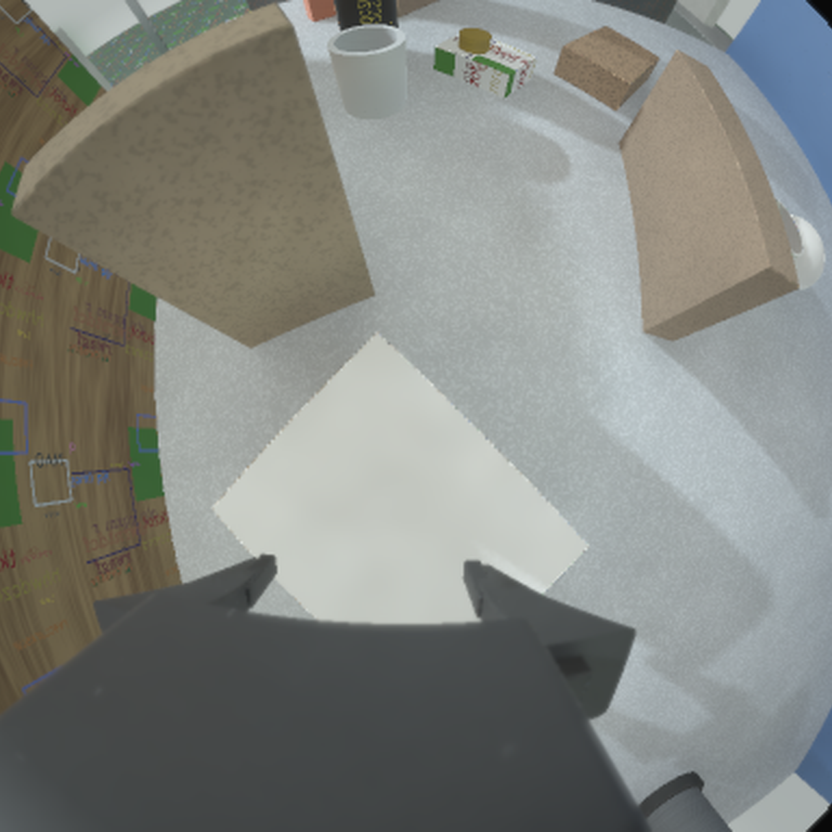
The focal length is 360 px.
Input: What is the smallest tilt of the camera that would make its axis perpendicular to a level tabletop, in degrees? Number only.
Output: 3
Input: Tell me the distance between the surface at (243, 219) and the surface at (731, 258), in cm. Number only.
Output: 20.4
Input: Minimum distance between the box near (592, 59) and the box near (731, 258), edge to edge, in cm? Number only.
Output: 5.0
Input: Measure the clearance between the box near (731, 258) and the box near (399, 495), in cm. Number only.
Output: 12.8
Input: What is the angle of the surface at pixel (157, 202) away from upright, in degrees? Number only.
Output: 0
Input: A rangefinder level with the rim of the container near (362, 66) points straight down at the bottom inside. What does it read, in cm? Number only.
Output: 5.7
